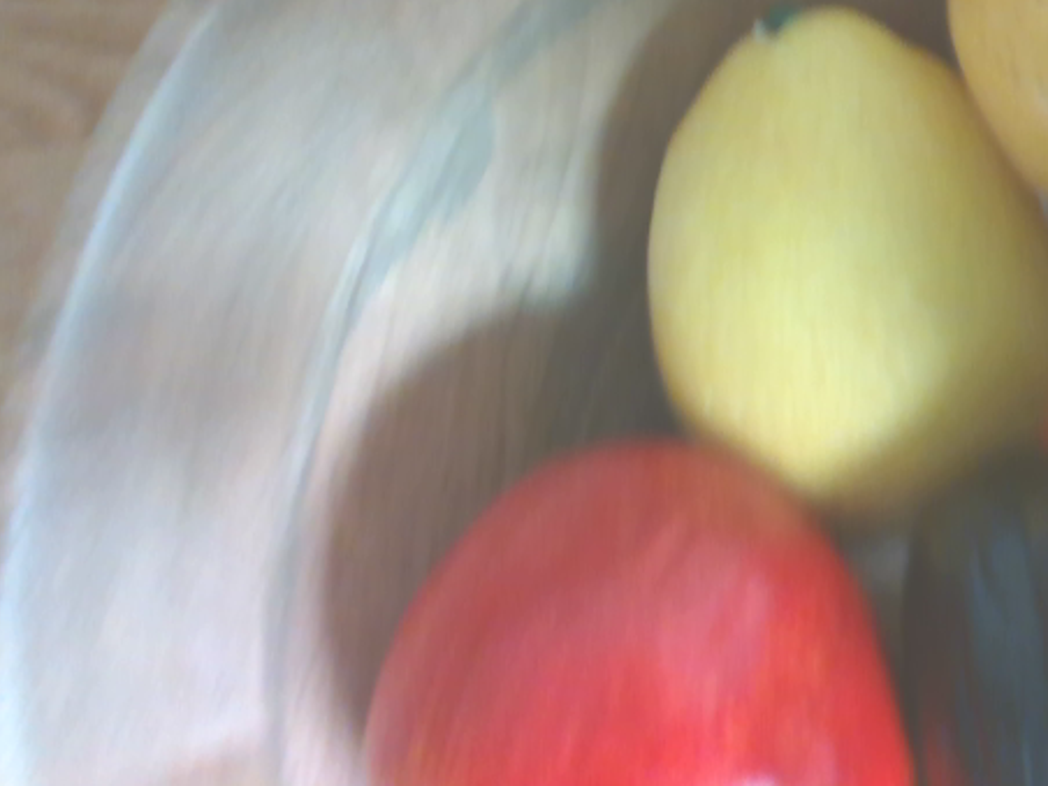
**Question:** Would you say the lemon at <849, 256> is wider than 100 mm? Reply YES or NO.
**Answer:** NO.

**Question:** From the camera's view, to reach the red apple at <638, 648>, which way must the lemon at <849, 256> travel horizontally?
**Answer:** Left.

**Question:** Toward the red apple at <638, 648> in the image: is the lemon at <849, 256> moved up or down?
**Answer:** Down.

